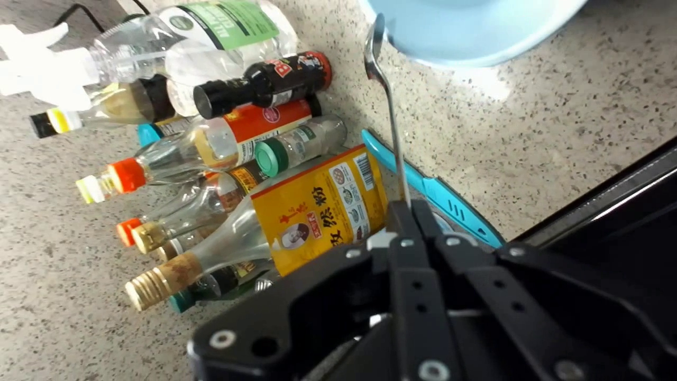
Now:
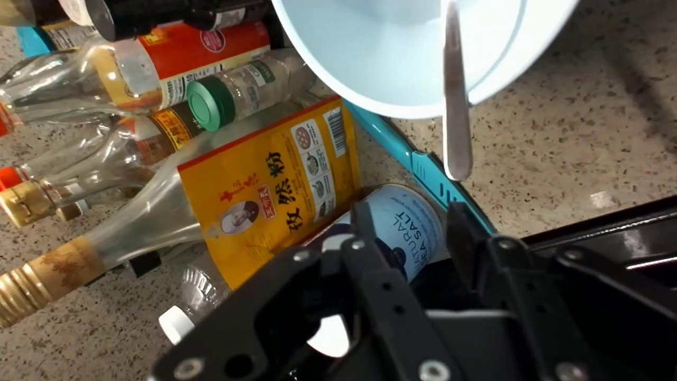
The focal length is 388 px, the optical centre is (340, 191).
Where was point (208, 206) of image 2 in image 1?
[272, 225]
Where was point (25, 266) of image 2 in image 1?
[155, 269]
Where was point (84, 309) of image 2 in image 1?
[179, 334]
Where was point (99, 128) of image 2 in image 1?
[193, 188]
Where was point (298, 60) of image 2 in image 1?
[332, 122]
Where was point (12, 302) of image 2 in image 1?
[148, 291]
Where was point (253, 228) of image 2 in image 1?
[305, 246]
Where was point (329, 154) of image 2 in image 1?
[360, 188]
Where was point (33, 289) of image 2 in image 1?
[160, 283]
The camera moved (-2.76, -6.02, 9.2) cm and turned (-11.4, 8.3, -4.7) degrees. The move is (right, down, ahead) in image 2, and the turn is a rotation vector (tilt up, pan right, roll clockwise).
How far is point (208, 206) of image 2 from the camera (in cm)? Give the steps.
Match in image 1: (272, 225)
Lens distortion: small
With the camera's turn undone = (272, 225) rotated by (11.4, -8.3, 4.7) degrees = (212, 139)
Disparity in y = 139 - 206 = -67 px
Pixels from centre = 139 - 191 = -52 px
Depth = (focal length * move down - pixels from centre * move ahead) / disparity = (388 * (-6.02) - (-52) * 9.2) / (-67) = (-2335.76 - (-478.4)) / (-67) = -1857.36 / (-67) = 27.7 cm
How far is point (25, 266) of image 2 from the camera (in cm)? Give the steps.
Match in image 1: (155, 269)
Lens distortion: small
With the camera's turn undone = (155, 269) rotated by (11.4, -8.3, 4.7) degrees = (81, 175)
Disparity in y = 175 - 266 = -91 px
Pixels from centre = 175 - 191 = -16 px
Depth = (focal length * move down - pixels from centre * move ahead) / disparity = (388 * (-6.02) - (-16) * 9.2) / (-91) = (-2335.76 - (-147.2)) / (-91) = -2188.56 / (-91) = 24.1 cm
